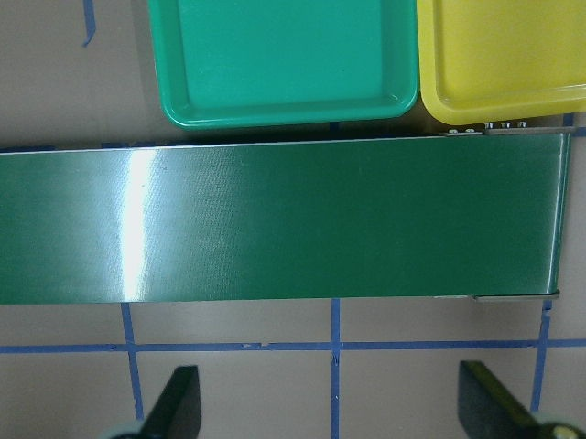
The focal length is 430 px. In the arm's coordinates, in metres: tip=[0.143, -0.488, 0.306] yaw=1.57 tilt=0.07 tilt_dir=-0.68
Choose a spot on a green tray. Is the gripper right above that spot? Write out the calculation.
Green tray: at (243, 63)
Spot straight below the gripper: (319, 238)
Error right in the picture ≈ -0.073 m
Error up in the picture ≈ 0.168 m
Picture right, in the arm's axes = (cos(yaw), sin(yaw)) = (cos(1.57), sin(1.57)) = (0.001, 1.000)
Picture up, in the arm's axes = (-sin(yaw), cos(yaw)) = (-1.000, 0.001)
Move = error right × picture right + error up × picture up = -0.073 × (0.001, 1.000) + 0.168 × (-1.000, 0.001) = (-0.168, -0.073) m
Goal = tip + move = (0.143, -0.488) + (-0.168, -0.073) = (-0.025, -0.561) m
Distance to move = √((-0.168)² + (-0.073)²) = 0.183 m
Lined up (within 0.02 m)? 0.183 ≥ 0.02, so no
